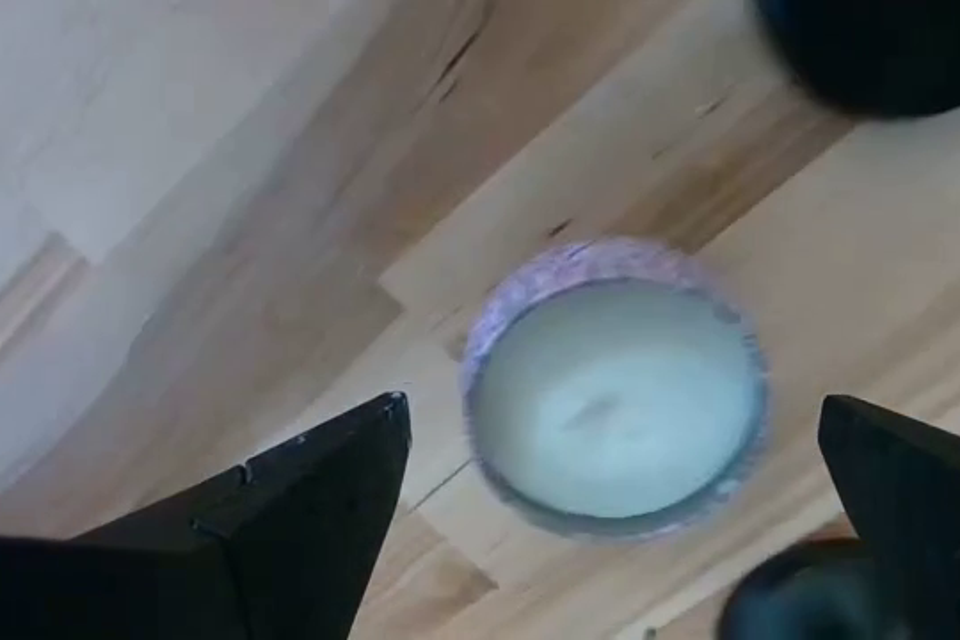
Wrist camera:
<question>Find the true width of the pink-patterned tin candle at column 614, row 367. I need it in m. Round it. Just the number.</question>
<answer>0.06</answer>
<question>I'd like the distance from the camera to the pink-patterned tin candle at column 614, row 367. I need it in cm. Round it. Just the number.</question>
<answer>11</answer>
